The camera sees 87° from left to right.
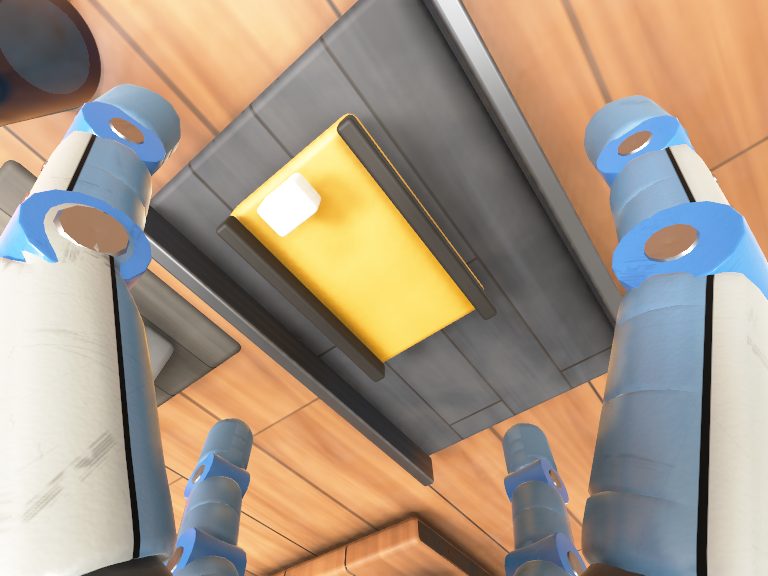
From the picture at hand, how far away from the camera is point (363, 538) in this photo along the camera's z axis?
51.9 centimetres

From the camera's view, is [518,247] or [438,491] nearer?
[518,247]

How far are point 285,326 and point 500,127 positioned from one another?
0.734 ft

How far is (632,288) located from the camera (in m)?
0.062

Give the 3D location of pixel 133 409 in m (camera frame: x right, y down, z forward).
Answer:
(-0.030, 0.015, 0.049)

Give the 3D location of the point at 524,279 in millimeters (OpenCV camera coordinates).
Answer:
(111, -7, 320)

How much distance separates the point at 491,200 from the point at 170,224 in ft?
0.754

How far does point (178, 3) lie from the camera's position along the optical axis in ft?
0.782

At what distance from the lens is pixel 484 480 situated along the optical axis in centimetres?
48.2

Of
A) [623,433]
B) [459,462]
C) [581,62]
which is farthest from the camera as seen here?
[459,462]

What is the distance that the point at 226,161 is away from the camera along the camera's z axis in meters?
0.271

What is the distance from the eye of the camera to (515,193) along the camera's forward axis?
283 mm

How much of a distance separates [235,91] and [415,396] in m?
0.291

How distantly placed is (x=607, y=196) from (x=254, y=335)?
0.932ft

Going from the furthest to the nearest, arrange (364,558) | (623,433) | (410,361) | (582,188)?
(364,558) > (410,361) > (582,188) > (623,433)

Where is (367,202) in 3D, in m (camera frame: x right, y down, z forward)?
(-0.010, -0.053, 0.252)

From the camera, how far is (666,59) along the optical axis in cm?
25.4

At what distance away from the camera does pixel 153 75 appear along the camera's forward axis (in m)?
0.258

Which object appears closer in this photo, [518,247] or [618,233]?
[618,233]

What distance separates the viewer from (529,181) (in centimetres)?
27.1

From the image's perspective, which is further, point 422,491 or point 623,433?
point 422,491

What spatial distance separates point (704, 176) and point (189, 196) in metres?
0.291

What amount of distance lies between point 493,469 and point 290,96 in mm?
437
